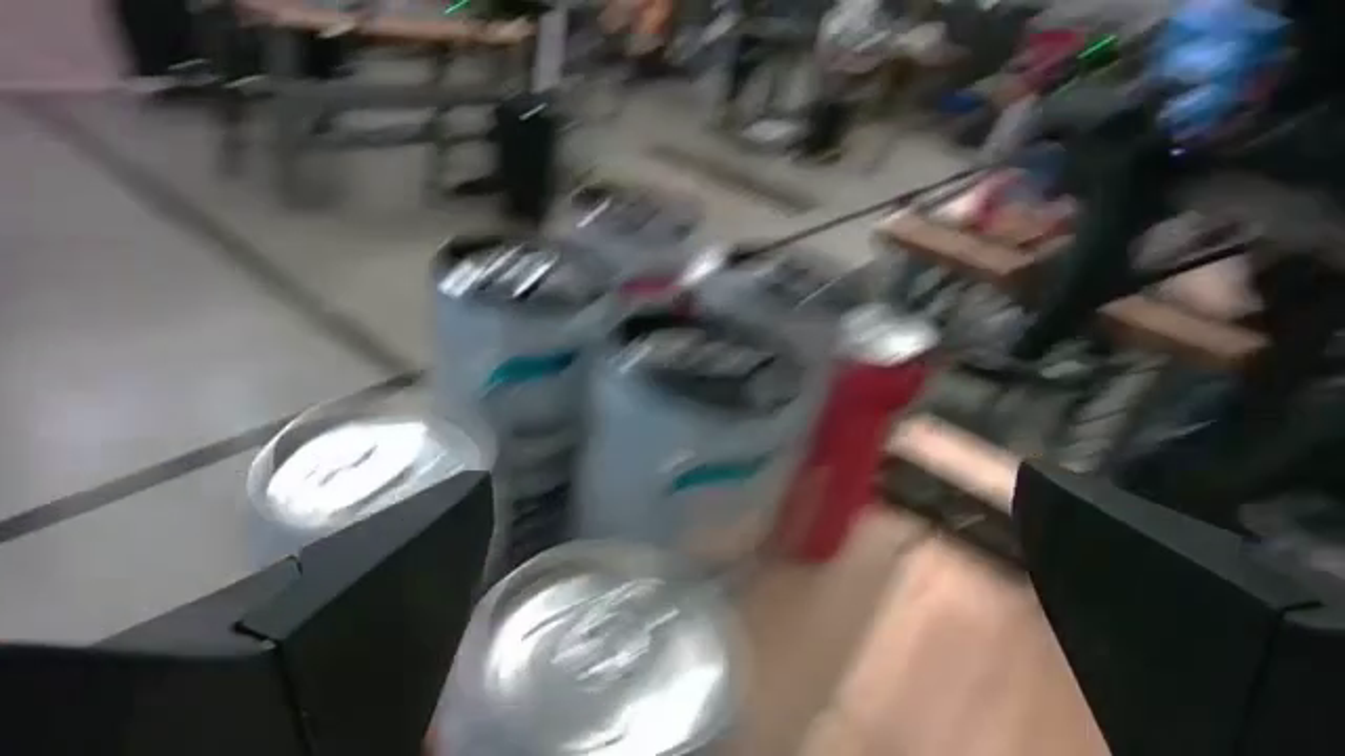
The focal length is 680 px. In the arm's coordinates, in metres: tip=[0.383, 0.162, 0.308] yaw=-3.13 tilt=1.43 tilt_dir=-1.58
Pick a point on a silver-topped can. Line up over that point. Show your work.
Silver-topped can: pixel (599, 649)
Where the gripper would land: (673, 721)
Gap right in the image ≈ -0.017 m
Gap up in the image ≈ 0.011 m
Image right, in the arm's axes = (cos(yaw), sin(yaw)) = (cos(-3.13), sin(-3.13)) = (-1.000, -0.012)
Image up, in the arm's axes = (-sin(yaw), cos(yaw)) = (0.012, -1.000)
Move = gap right × image right + gap up × image up = -0.017 × (-1.000, -0.012) + 0.011 × (0.012, -1.000) = (0.017, -0.011) m
New position = tip + move = (0.383, 0.162) + (0.017, -0.011) = (0.400, 0.151) m
Distance to move = √(0.017² + (-0.011)²) = 0.02025 m
Lined up already (within 0.02 m)? 0.02025 ≥ 0.02, so no
